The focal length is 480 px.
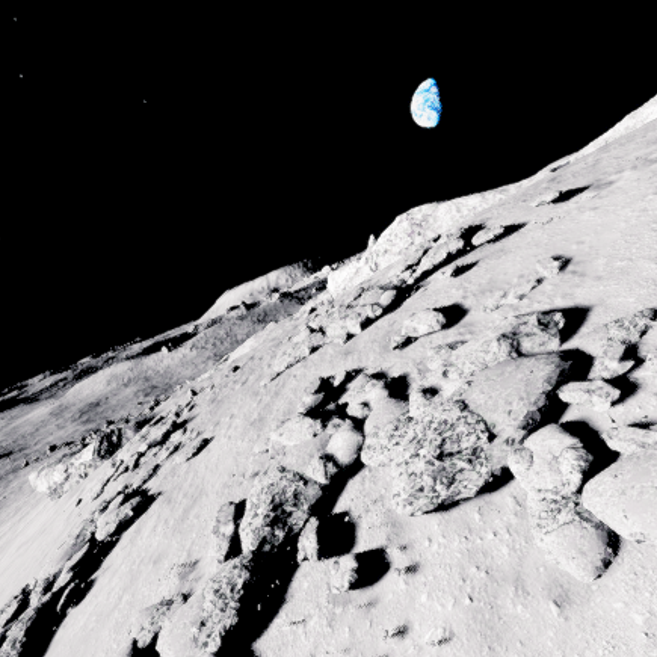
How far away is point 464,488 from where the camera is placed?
6210 millimetres

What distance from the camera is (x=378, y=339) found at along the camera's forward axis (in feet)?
40.4

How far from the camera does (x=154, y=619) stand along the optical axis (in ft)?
25.8

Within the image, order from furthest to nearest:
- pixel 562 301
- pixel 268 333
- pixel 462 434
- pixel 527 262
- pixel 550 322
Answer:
1. pixel 268 333
2. pixel 527 262
3. pixel 562 301
4. pixel 550 322
5. pixel 462 434

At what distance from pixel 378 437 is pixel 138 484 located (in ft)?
34.9

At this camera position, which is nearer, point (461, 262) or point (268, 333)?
point (461, 262)

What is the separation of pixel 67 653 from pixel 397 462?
812 cm

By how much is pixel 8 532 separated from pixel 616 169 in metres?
40.8

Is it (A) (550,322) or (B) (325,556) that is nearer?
(B) (325,556)

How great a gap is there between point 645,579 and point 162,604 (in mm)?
7158

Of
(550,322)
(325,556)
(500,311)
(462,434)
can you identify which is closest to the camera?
(462,434)

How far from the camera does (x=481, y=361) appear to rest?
25.6ft

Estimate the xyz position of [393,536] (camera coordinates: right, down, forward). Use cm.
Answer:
(84, 282, 668)

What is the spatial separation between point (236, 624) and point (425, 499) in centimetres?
330

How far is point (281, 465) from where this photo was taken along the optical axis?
29.6 ft

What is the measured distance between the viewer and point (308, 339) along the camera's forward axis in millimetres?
15483

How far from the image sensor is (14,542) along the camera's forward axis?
27.6 m

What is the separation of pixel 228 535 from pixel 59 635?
554 cm

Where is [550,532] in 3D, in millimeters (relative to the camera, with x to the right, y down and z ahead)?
(2272, 2127, 5315)

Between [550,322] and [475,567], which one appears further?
[550,322]

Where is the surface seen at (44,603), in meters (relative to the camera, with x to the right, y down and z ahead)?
(-7.30, 7.06, 11.76)

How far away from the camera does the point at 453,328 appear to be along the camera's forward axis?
10.1m

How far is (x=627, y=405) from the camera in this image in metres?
6.04
